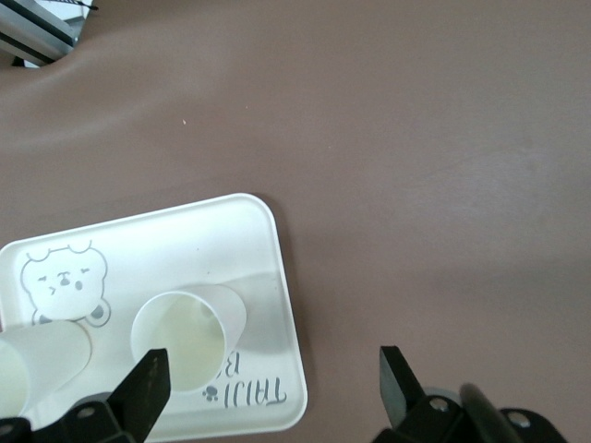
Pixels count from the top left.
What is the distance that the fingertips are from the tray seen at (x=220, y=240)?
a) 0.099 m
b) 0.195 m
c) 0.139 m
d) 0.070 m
b) 0.195 m
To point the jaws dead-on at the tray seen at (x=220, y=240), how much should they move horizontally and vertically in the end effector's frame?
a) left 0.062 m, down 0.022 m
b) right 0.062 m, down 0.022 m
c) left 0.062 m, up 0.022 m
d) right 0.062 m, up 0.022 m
c) left 0.062 m, up 0.022 m
